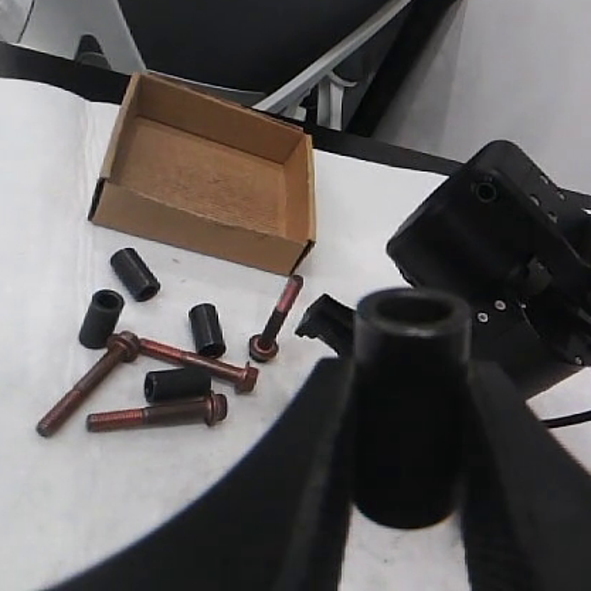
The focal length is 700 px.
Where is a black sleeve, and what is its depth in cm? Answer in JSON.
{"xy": [408, 421], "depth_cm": 10.6}
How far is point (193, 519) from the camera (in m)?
0.07
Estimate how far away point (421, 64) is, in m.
1.71
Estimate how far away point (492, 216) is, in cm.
31.4
